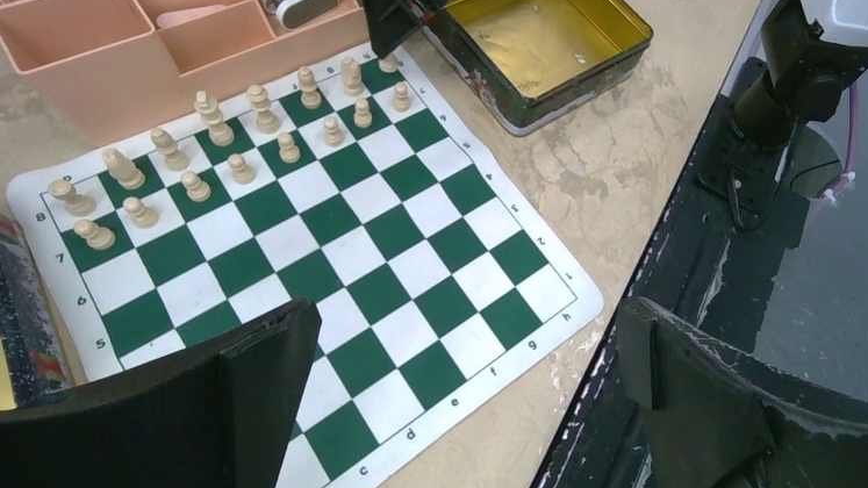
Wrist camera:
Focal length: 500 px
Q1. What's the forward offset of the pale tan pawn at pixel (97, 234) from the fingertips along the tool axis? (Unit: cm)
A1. 15.0 cm

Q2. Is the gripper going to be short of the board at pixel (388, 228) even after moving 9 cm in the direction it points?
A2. yes

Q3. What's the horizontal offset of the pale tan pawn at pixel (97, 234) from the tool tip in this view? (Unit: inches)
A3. 10.9 in left

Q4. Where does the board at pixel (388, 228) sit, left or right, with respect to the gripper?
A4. left

